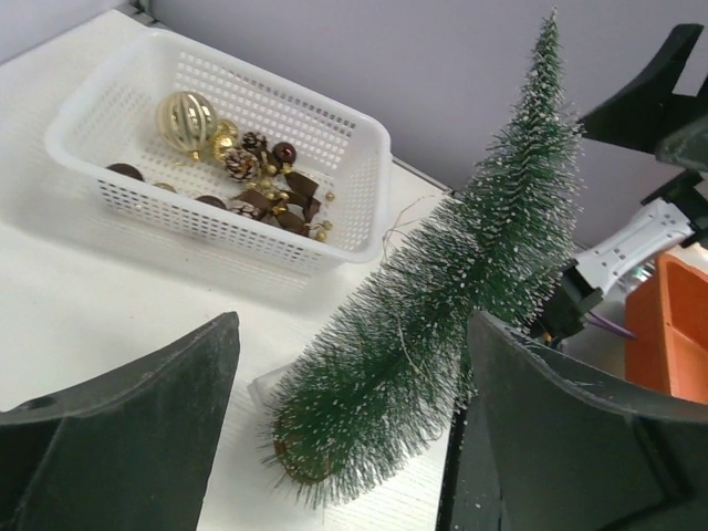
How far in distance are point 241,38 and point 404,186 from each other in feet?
1.272

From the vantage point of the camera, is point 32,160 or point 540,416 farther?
point 32,160

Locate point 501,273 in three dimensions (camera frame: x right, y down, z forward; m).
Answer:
(0.079, 0.003, 0.238)

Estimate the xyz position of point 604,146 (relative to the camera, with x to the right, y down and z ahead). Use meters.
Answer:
(0.414, -0.205, 0.719)

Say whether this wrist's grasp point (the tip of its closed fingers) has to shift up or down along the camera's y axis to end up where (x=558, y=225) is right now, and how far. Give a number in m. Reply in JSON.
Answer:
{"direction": "up", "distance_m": 0.041}

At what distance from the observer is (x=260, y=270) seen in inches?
20.91

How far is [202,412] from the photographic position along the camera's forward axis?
0.377ft

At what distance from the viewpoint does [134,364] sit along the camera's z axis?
0.321 ft

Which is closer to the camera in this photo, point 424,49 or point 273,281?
point 273,281

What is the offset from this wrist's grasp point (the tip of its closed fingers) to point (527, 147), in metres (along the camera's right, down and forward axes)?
(0.091, -0.082, 0.078)

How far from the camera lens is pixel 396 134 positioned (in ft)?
2.629

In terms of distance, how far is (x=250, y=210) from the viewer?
0.524 metres

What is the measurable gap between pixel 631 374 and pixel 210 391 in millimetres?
713

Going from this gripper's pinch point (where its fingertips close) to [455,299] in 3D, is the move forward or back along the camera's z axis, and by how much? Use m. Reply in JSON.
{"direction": "forward", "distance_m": 0.100}

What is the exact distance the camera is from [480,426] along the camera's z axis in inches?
20.97

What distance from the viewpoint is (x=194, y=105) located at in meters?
0.530

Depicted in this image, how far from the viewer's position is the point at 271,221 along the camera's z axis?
1.840ft

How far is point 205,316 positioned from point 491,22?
0.577m

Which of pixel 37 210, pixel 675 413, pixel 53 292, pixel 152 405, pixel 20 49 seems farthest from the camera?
pixel 20 49

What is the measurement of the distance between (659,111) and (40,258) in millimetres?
595

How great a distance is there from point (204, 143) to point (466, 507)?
1.758 ft

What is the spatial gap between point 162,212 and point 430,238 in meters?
0.332

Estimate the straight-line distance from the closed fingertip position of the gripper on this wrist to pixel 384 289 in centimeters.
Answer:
12.8

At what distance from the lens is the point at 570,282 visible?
526 mm

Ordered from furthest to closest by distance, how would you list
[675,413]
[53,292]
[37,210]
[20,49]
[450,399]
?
[20,49], [37,210], [53,292], [450,399], [675,413]

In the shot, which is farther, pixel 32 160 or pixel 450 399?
pixel 32 160

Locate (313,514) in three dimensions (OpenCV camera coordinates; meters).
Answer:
(-0.042, 0.235, 0.409)
